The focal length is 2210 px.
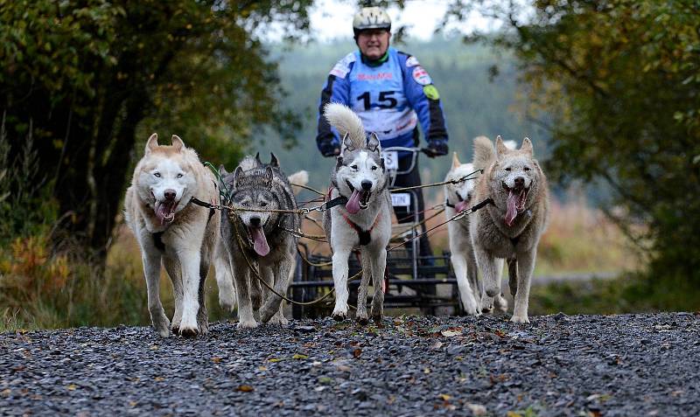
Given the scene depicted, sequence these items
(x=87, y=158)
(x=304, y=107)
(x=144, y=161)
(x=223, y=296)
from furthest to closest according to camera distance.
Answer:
1. (x=304, y=107)
2. (x=87, y=158)
3. (x=223, y=296)
4. (x=144, y=161)

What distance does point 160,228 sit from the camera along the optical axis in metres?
14.9

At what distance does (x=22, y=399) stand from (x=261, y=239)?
15.8 feet

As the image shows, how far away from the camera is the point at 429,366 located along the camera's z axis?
12000 mm

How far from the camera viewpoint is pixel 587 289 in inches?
1722

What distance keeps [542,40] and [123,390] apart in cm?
2339

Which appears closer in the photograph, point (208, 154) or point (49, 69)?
point (49, 69)

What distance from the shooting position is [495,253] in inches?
677

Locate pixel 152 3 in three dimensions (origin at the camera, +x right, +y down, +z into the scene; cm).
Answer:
(-219, -227, 2448)

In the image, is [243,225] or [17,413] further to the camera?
[243,225]

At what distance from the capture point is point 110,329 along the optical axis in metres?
17.1

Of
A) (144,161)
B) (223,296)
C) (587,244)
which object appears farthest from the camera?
(587,244)

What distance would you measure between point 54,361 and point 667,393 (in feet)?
13.6

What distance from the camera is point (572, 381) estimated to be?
36.7 feet

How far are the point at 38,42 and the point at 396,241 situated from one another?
4112 millimetres

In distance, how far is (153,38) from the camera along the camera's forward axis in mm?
25469

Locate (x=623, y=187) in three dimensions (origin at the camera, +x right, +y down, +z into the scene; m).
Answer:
(4.84, -0.37, 39.09)

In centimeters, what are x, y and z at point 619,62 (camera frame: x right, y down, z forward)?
(414, -224, 3391)

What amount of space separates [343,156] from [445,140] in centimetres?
403

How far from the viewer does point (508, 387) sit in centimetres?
1102

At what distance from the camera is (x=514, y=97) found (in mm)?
39250

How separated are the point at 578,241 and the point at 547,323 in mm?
45296
